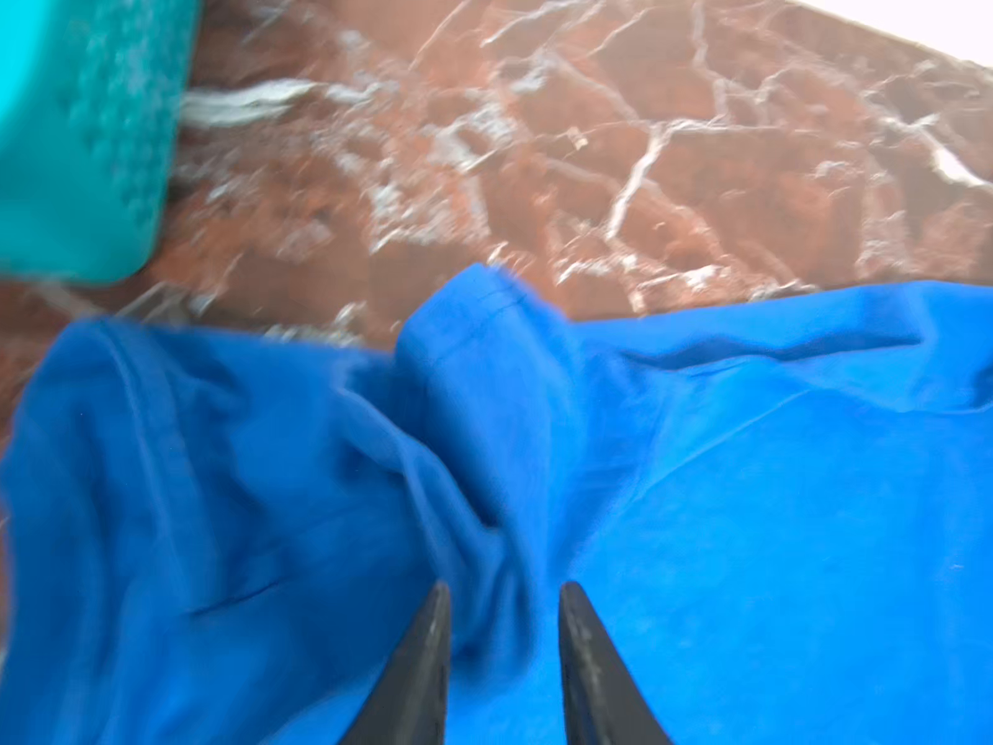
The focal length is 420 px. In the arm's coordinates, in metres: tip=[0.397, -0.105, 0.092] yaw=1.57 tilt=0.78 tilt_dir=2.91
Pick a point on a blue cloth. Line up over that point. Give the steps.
Blue cloth: pixel (807, 482)
Going straight down, the gripper lands at: (458, 565)
Gap right in the picture ≈ 0.171 m
Gap up in the picture ≈ 0.030 m
Picture right, in the arm's axes = (cos(yaw), sin(yaw)) = (cos(1.57), sin(1.57)) = (0.001, 1.000)
Picture up, in the arm's axes = (-sin(yaw), cos(yaw)) = (-1.000, 0.001)
Move = gap right × picture right + gap up × picture up = 0.171 × (0.001, 1.000) + 0.030 × (-1.000, 0.001) = (-0.030, 0.171) m
New position = tip + move = (0.397, -0.105) + (-0.030, 0.171) = (0.367, 0.066) m
Length of the move = √((-0.030)² + 0.171²) = 0.174 m
Already lined up (within 0.02 m)? 0.174 ≥ 0.02, so no
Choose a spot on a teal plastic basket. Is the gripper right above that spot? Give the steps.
Teal plastic basket: pixel (17, 164)
Going straight down, the gripper lands at: (458, 565)
Gap right in the picture ≈ -0.115 m
Gap up in the picture ≈ 0.095 m
Picture right, in the arm's axes = (cos(yaw), sin(yaw)) = (cos(1.57), sin(1.57)) = (0.001, 1.000)
Picture up, in the arm's axes = (-sin(yaw), cos(yaw)) = (-1.000, 0.001)
Move = gap right × picture right + gap up × picture up = -0.115 × (0.001, 1.000) + 0.095 × (-1.000, 0.001) = (-0.095, -0.115) m
New position = tip + move = (0.397, -0.105) + (-0.095, -0.115) = (0.302, -0.220) m
Length of the move = √((-0.095)² + (-0.115)²) = 0.149 m
Lined up (within 0.02 m)? 0.149 ≥ 0.02, so no
